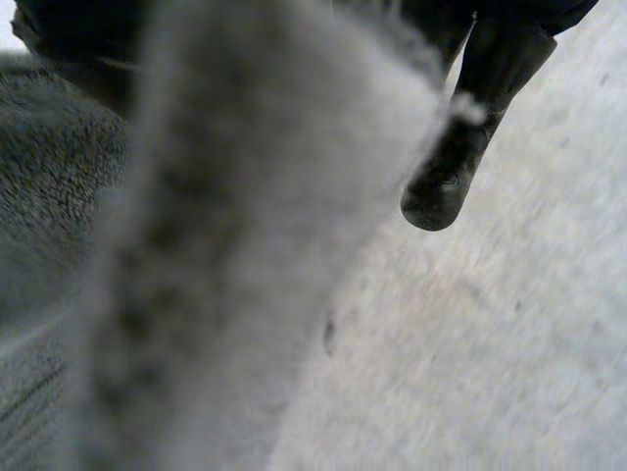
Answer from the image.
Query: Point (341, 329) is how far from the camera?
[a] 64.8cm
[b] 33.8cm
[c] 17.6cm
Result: [a] 64.8cm
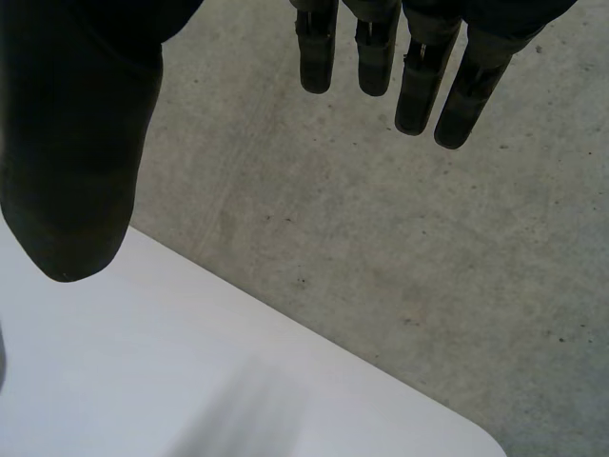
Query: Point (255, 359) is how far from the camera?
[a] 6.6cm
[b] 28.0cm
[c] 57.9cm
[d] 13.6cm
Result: [c] 57.9cm
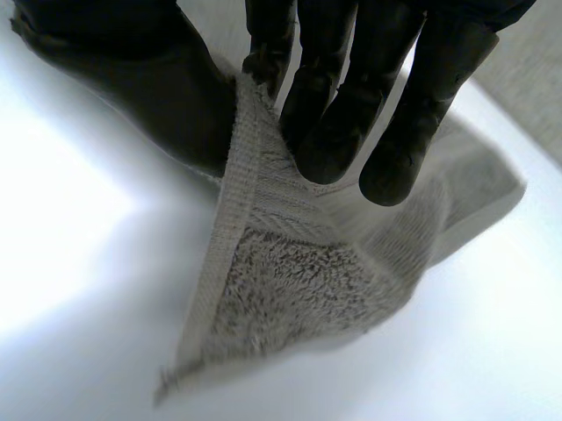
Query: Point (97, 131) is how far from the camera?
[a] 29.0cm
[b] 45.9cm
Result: [a] 29.0cm
